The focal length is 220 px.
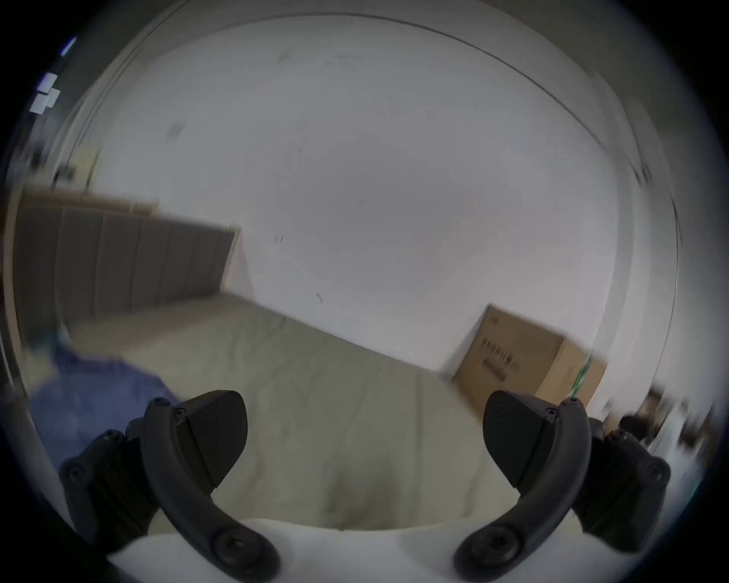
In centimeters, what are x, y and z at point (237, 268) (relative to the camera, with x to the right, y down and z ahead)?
(-73.3, -13.9, 110.7)

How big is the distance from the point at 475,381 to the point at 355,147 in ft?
4.65

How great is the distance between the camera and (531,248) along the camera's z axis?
1077 mm

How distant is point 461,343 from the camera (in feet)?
3.85

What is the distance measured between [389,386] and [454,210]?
95.9 cm

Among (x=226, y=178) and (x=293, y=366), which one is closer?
(x=293, y=366)

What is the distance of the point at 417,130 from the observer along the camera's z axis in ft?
3.29

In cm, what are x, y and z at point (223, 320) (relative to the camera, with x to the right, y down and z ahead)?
(-57.6, 11.6, 75.6)

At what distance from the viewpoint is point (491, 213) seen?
1064 mm

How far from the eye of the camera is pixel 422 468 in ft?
1.39

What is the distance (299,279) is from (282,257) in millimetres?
153

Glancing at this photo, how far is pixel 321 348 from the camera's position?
92.7 centimetres

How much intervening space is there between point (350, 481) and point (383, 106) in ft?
5.41

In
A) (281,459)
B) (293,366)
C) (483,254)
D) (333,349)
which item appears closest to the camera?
(281,459)

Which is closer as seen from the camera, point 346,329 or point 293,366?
point 293,366

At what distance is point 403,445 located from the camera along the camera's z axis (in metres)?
0.50

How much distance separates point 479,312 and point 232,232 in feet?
4.82

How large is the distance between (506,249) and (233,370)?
1.43m

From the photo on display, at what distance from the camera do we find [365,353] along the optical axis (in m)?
1.07

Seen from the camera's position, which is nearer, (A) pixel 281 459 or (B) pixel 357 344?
(A) pixel 281 459

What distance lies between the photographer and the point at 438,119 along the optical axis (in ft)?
3.24

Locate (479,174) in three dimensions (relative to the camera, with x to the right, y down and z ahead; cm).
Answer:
(67.1, -69.4, 103.1)

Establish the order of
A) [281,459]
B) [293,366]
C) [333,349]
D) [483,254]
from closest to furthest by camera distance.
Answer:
[281,459] → [293,366] → [333,349] → [483,254]
